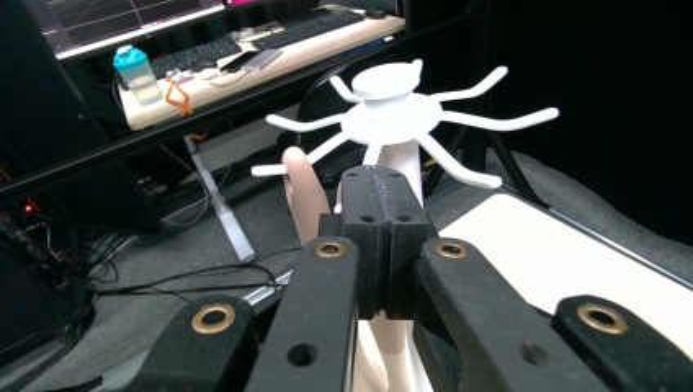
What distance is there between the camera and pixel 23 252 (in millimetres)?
1331

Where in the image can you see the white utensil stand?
(384,115)

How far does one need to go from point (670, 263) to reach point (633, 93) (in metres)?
0.577

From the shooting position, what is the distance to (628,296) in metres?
0.497

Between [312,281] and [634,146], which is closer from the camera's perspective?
[312,281]

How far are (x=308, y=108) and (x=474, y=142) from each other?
891mm

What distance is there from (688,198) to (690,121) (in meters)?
0.252

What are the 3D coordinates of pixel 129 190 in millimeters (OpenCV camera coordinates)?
(-881, -20, 1446)

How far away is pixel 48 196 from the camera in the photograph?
1.578m

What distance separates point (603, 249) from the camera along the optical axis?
1.847 feet

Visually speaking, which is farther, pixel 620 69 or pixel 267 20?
pixel 267 20

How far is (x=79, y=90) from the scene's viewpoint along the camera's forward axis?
3.686 feet

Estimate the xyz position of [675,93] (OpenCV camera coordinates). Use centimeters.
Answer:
(93.7, -28.7, 99.5)

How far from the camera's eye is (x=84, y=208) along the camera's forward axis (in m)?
1.624

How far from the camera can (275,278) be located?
4.672ft

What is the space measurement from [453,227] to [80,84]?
4.239ft

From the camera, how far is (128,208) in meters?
1.533

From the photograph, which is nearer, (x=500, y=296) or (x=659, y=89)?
(x=500, y=296)
